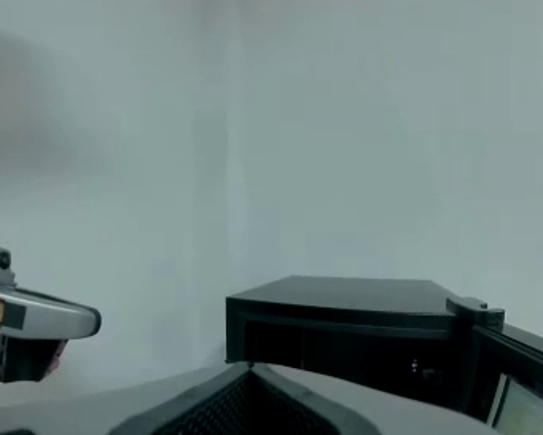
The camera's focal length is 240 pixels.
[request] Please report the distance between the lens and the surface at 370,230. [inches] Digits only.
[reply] 24.7
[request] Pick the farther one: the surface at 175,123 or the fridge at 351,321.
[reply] surface at 175,123
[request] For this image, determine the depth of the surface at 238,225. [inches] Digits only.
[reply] 29.8
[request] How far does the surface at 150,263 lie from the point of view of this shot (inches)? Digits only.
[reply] 24.4
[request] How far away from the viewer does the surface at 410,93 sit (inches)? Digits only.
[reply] 24.3
